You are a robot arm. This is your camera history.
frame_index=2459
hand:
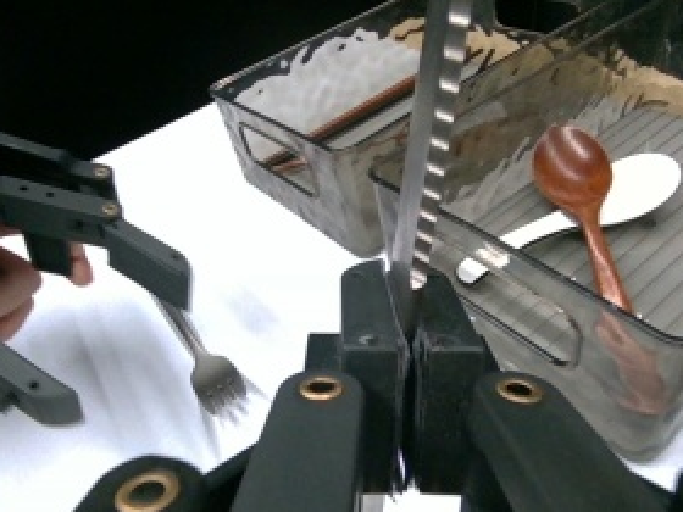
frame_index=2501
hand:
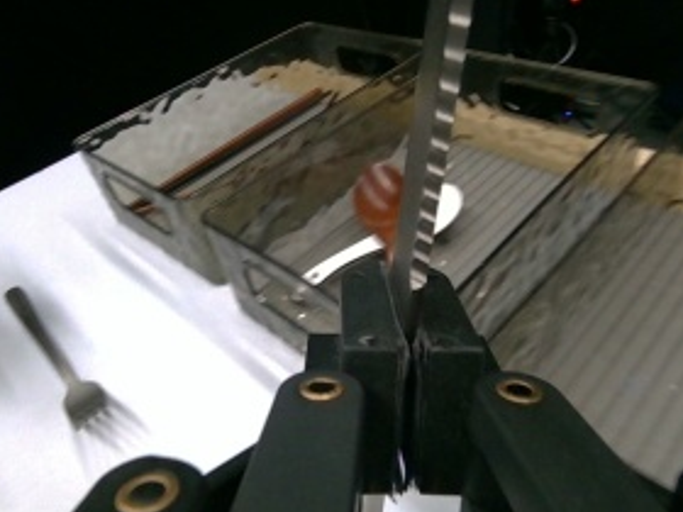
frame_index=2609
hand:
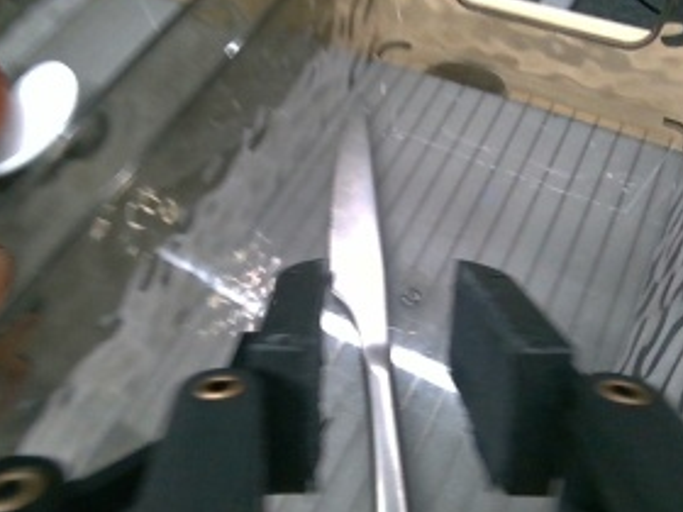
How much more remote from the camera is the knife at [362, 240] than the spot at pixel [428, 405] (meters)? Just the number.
0.029
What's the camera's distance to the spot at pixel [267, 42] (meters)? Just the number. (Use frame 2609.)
0.182
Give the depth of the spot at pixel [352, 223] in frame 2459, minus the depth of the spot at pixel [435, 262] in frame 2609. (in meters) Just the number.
0.098
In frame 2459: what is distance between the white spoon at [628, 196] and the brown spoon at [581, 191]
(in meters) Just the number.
0.026
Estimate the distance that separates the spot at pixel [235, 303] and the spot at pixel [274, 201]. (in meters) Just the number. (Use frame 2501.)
0.074
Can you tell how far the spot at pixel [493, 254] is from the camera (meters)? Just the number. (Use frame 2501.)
0.246
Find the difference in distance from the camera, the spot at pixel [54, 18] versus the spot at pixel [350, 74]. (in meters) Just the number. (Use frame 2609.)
0.047
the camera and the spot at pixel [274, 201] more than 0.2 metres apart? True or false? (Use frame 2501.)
True
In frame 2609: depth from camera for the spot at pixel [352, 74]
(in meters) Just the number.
0.253
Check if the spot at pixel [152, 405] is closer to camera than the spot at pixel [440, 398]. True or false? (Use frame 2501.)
False
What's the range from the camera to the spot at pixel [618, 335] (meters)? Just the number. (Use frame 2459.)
0.172
